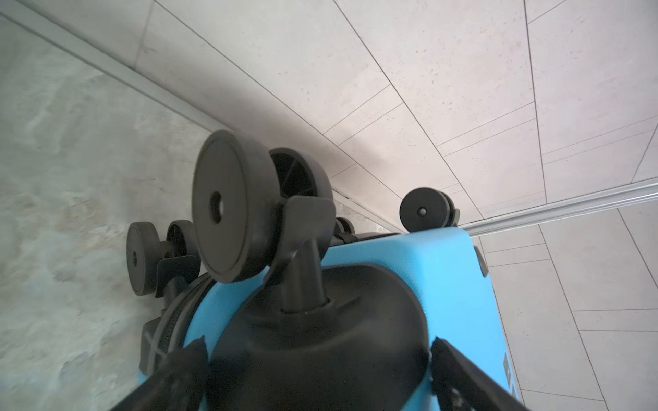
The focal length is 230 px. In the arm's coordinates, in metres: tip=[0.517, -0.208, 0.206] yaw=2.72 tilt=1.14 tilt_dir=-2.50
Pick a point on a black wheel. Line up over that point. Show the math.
Black wheel: pixel (140, 263)
Going straight down, the gripper lands at: (164, 343)
Offset right in the picture ≈ -0.046 m
Offset up in the picture ≈ 0.049 m
Picture right, in the arm's axes = (cos(yaw), sin(yaw)) = (cos(2.72), sin(2.72)) = (-0.912, 0.409)
Picture up, in the arm's axes = (-sin(yaw), cos(yaw)) = (-0.409, -0.912)
Move = offset right * picture right + offset up * picture up = -0.046 * (-0.912, 0.409) + 0.049 * (-0.409, -0.912) = (0.022, -0.064) m
Goal = tip + move = (0.517, -0.208) + (0.022, -0.064) = (0.539, -0.272) m
Length of the move = sqrt(0.022^2 + (-0.064)^2) = 0.068 m
Lined up to begin with (within 0.02 m)? 0.068 >= 0.02, so no
